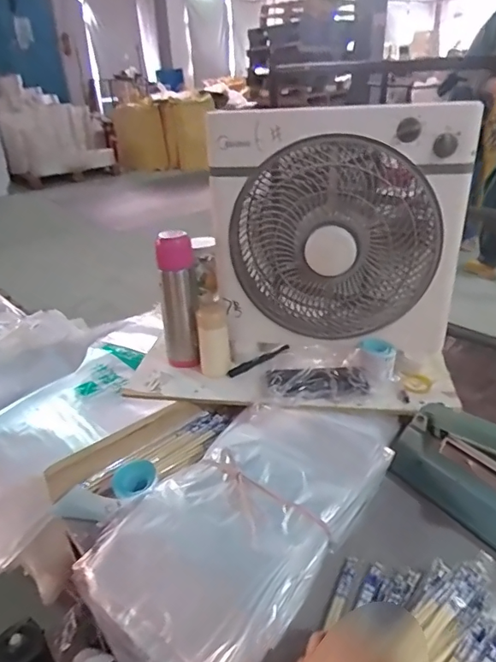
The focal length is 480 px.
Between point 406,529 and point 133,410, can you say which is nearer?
point 406,529

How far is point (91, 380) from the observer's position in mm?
1094

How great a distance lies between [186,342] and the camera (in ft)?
2.825

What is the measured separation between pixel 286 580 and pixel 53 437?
2.174ft

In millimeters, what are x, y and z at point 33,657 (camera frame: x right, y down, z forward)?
(-313, 476, 697)

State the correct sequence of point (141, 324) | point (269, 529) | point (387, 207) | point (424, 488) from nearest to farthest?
point (269, 529) < point (424, 488) < point (387, 207) < point (141, 324)

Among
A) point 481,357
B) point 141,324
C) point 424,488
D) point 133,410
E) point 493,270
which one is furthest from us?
point 493,270

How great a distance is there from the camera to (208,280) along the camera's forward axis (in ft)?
2.903

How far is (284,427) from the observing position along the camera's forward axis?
0.740 meters

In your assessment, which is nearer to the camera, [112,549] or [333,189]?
[112,549]

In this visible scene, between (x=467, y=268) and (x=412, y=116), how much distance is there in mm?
2094

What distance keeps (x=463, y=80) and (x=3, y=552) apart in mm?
2637

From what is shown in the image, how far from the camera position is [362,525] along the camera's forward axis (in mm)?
636

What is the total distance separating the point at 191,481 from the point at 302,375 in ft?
0.769

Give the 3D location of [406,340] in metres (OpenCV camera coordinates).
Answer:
(0.268, 0.017, 0.806)

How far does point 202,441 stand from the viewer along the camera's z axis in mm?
772

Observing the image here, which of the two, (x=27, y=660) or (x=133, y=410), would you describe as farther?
(x=133, y=410)

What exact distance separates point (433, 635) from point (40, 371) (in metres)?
0.972

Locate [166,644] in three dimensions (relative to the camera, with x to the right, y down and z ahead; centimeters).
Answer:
(-8.7, 33.5, 51.0)

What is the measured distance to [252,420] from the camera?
739 millimetres

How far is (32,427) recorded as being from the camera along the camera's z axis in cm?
100.8

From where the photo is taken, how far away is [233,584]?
0.524 m

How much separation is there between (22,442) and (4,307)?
97.1 centimetres
